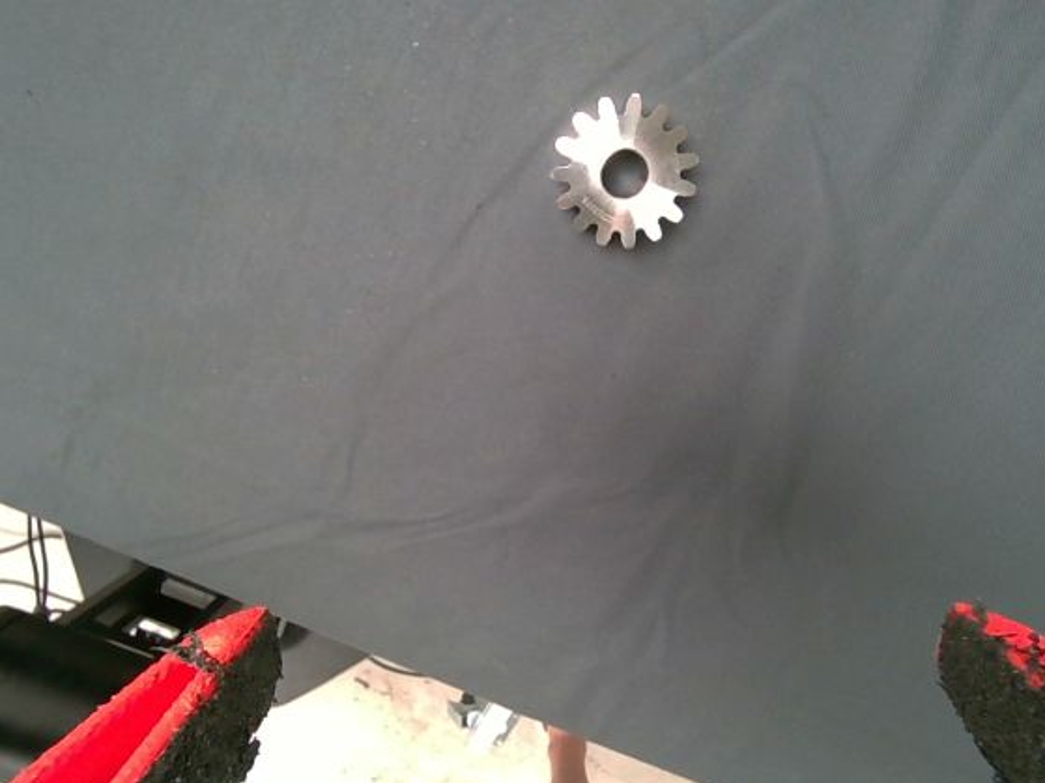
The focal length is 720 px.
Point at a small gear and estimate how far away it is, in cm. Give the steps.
Location: (606, 135)
Opposite edges: (574, 115), (671, 221)
Span in the image = sqrt((671 - 574)^2 + (221 - 115)^2) = 144 px
True span ≈ 5.3 cm
Distance = focal length * true span / span in the image = 720 * 5.3 / 144 = 26.5 cm
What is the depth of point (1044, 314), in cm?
30.0
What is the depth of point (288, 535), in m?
0.343
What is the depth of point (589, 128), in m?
0.265
